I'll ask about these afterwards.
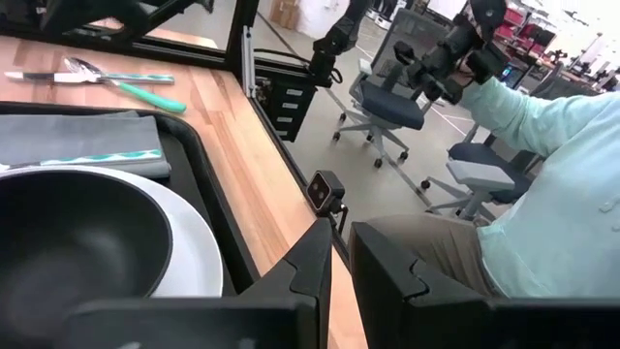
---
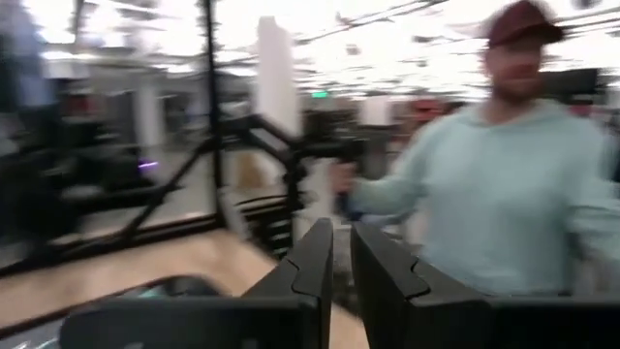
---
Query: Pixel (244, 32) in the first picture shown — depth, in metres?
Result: ~0.677 m.
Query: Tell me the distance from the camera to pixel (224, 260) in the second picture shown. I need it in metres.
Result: ~0.593 m.
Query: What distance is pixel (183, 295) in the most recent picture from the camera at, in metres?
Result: ~0.481 m.
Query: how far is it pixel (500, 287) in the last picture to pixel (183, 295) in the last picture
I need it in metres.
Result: ~0.559 m.
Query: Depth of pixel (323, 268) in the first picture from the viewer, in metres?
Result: ~0.070 m.
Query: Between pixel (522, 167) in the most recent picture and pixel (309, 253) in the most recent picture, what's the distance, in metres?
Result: ~0.614 m.
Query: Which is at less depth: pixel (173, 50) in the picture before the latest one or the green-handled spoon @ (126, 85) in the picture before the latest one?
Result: The green-handled spoon @ (126, 85) in the picture before the latest one.
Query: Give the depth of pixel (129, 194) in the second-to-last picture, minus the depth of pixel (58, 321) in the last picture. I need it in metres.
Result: -0.132 m.
